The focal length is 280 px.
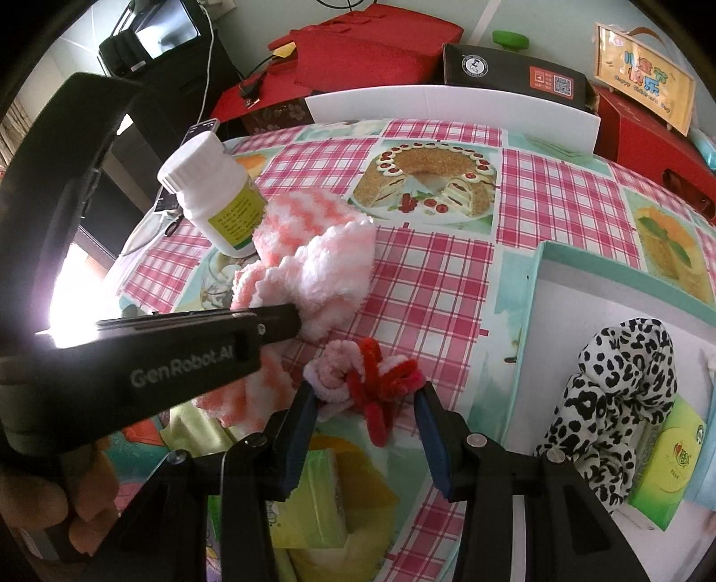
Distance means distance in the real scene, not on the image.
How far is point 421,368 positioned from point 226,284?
0.548 ft

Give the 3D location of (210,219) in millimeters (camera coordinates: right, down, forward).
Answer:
(-108, -69, 166)

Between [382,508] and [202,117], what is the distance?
0.71m

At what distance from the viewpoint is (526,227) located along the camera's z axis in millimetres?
157

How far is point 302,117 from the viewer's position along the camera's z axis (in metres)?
0.47

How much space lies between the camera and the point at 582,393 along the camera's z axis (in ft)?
0.25

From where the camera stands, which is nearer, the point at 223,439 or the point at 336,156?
the point at 223,439

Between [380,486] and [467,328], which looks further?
[467,328]

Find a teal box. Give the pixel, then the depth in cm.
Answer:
(533,287), 10.7 cm

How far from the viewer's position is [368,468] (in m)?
0.12

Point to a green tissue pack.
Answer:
(667, 470)

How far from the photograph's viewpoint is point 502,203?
0.17 m

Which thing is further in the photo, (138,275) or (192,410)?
(138,275)

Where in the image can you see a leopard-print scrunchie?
[618,394]

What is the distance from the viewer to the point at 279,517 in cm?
9.1

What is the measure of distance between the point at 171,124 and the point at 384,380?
0.70 metres

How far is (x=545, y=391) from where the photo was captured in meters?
0.11

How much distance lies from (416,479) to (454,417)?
0.05m

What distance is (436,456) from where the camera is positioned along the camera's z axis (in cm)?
7.6

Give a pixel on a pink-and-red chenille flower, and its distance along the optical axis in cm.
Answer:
(365, 376), 11.5 cm

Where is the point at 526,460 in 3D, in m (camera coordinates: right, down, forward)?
(0.051, 0.045, 0.067)
